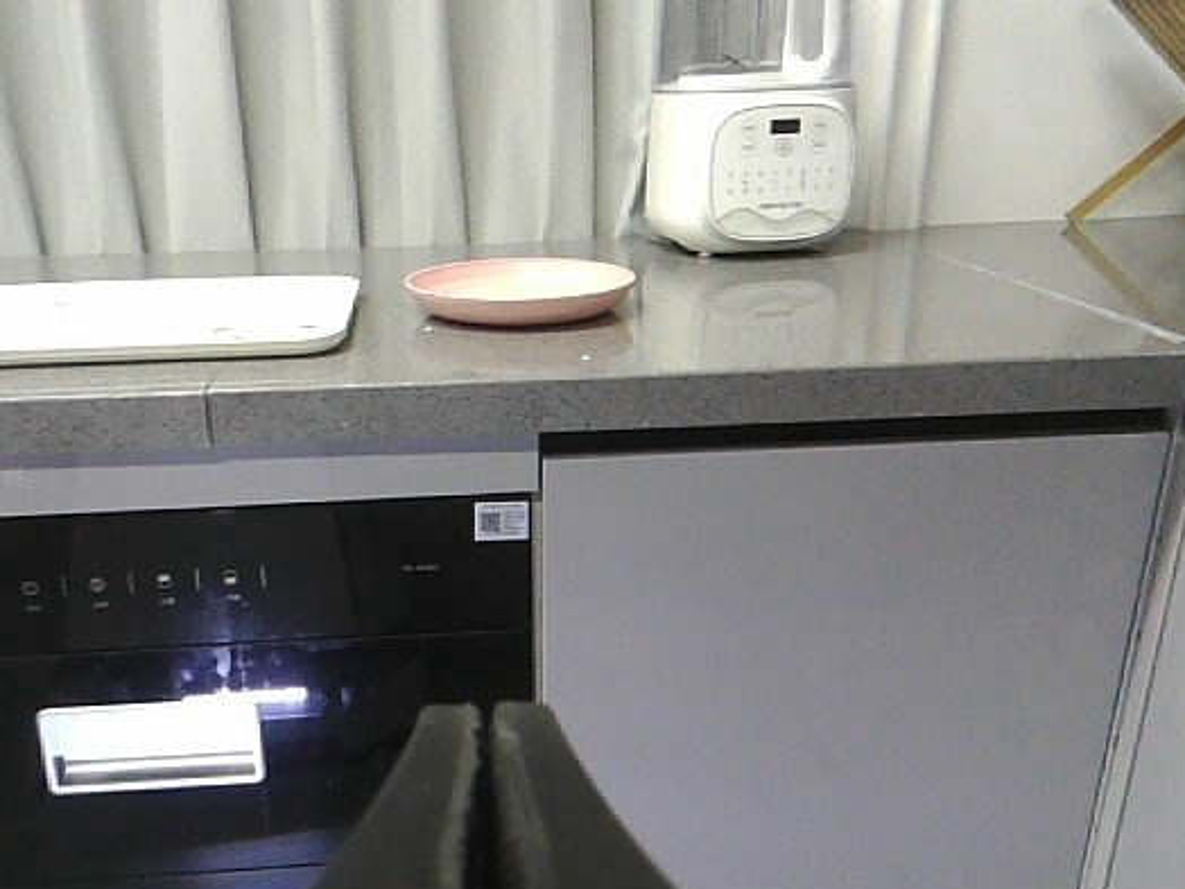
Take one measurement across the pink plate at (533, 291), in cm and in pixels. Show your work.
Real size ≈ 17.7 cm
Opposite edges: (410, 291), (627, 291)
Apparent size = 627 - 410 = 217 px
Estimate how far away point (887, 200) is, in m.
1.349
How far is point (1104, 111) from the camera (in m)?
1.337
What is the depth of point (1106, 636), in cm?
86.6
